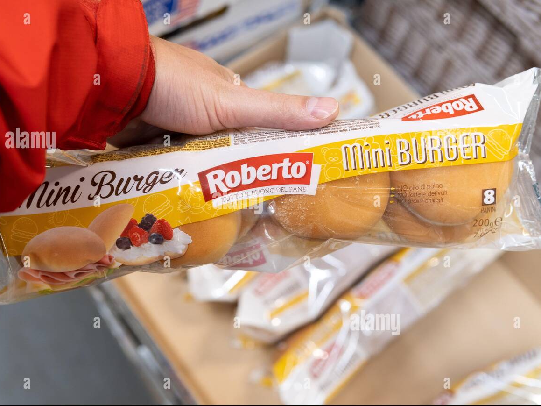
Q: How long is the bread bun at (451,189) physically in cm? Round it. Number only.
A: 7
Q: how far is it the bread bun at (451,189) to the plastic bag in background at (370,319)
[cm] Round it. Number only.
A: 24
